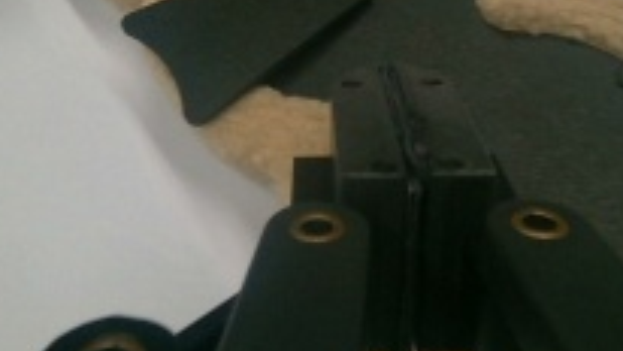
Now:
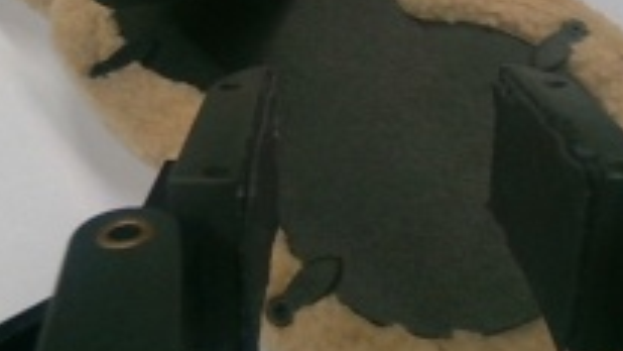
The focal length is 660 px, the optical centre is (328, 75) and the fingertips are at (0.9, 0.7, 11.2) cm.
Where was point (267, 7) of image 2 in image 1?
[350, 16]
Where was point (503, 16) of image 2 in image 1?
[589, 29]
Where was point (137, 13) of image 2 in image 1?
[224, 18]
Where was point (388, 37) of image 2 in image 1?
[471, 48]
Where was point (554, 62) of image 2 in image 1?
out of view
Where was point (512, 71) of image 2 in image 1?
[598, 85]
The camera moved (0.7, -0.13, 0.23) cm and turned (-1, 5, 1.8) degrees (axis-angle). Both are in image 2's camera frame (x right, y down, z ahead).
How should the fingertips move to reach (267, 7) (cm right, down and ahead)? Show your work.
Match in image 1: (350, 16)
Lens distortion: small
Corrected for the turn = (350, 16) rotated by (1, -5, -1.8) degrees = (290, 5)
Shift in x = 290 - 267 = 23 px
Pixels from centre = 290 - 328 = -38 px
Depth = (focal length · move right - pixels from centre · move ahead) / shift = (660 · 0.7 - (-38) · 0.23) / 23 = (462 - (-8.74)) / 23 = 470.74 / 23 = 20.5 cm
Right of the camera = (x - centre x) · depth / focal length = (267 - 328) · 20.5 / 660 = -1.9 cm
Down from the camera = (y - centre y) · depth / focal length = (7 - 75) · 20.5 / 660 = -2.1 cm
From the fingertips = (right, down, depth) - fingertips = (-1.9, -2.1, 20.5) - (0.9, 0.7, 11.2) = (-2.8, -2.8, 9.3) cm
Between the fingers? no
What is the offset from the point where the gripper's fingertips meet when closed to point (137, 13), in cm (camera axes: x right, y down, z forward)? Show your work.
Match in image 1: (224, 18)
Lens distortion: small
Corrected for the turn = (224, 18) rotated by (1, -5, -1.8) degrees = (162, 10)
Shift in x = 162 - 137 = 25 px
Pixels from centre = 162 - 328 = -166 px
Depth = (focal length · move right - pixels from centre · move ahead) / shift = (660 · 0.7 - (-166) · 0.23) / 25 = (462 - (-38.18)) / 25 = 500.18 / 25 = 20.0 cm
Right of the camera = (x - centre x) · depth / focal length = (137 - 328) · 20.0 / 660 = -5.8 cm
Down from the camera = (y - centre y) · depth / focal length = (13 - 75) · 20.0 / 660 = -1.9 cm
From the fingertips = (right, down, depth) - fingertips = (-5.8, -1.9, 20.0) - (0.9, 0.7, 11.2) = (-6.7, -2.6, 8.8) cm
Between the fingers? no
